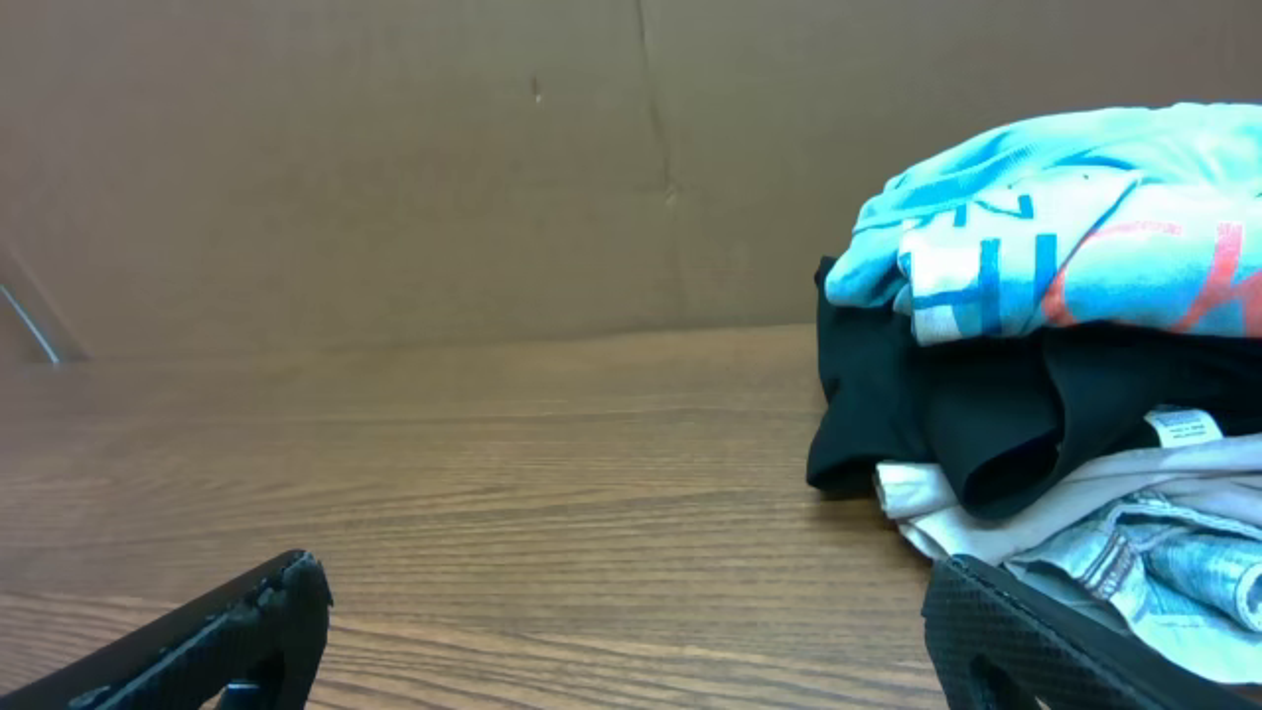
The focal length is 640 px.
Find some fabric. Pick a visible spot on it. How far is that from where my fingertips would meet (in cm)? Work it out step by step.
Where the fingertips would meet: pixel (623, 587), depth ≈ 9.5 cm
Fabric: pixel (1014, 407), depth ≈ 27.7 cm
Forward = object depth - fingertip depth = 27.7 - 9.5 = 18.2 cm
Right of the fingertips ≈ 17.0 cm
Down from the fingertips ≈ -1.1 cm
Total distance = √(forward² + right² + down²) = √(18.2² + 17.0² + (-1.1)²) = 24.9 cm
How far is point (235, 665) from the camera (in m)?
0.07
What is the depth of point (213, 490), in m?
0.51
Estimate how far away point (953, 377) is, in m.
0.31
